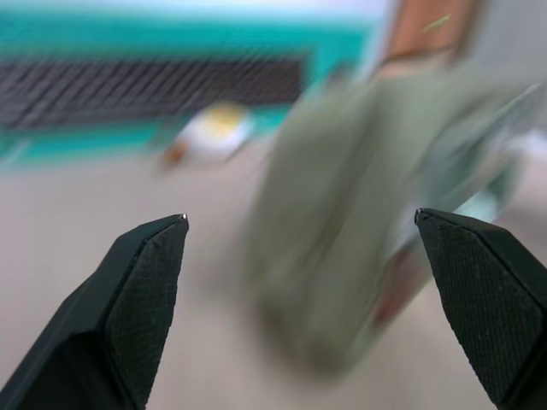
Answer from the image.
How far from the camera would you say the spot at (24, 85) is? ~338 millimetres.
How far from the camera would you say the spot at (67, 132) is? ~381 millimetres.
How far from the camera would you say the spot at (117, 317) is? ~61 millimetres.
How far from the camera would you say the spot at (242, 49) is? ~434 millimetres.
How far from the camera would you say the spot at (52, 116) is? ~365 millimetres.
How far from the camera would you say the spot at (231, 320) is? ~240 millimetres.
